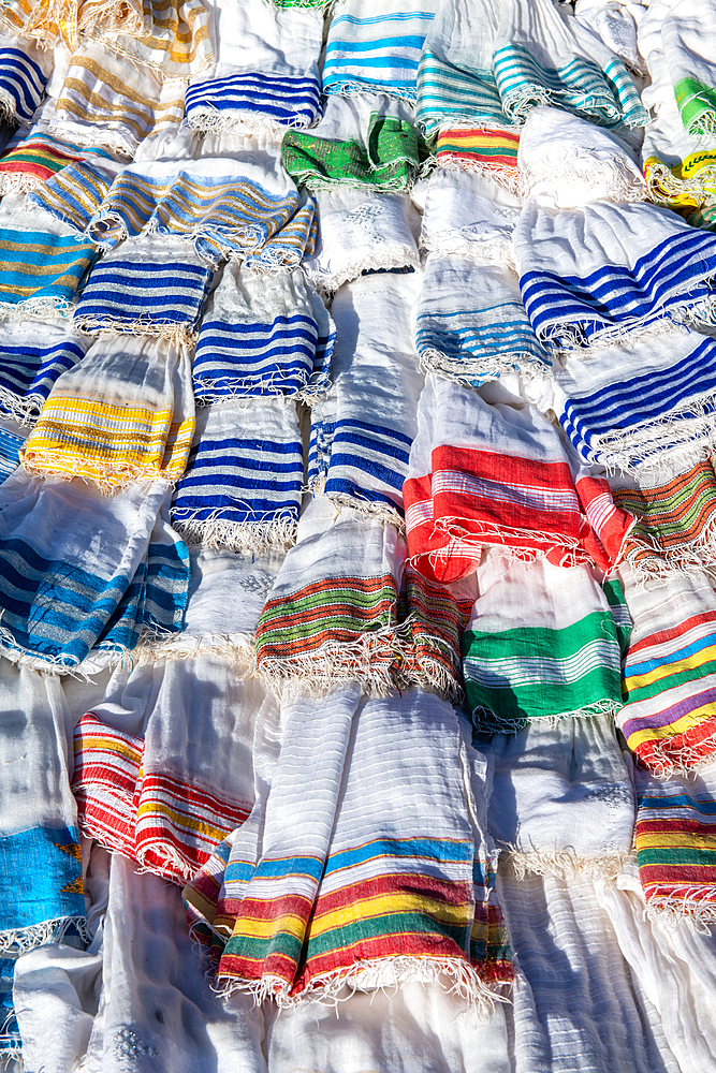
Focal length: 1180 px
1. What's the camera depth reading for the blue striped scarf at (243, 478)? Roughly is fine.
Approx. 1.6 m.
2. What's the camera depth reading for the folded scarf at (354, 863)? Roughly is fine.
Approx. 1.3 m.
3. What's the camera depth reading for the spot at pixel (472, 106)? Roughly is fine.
Approx. 1.9 m.
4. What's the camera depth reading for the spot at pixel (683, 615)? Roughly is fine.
Approx. 1.4 m.
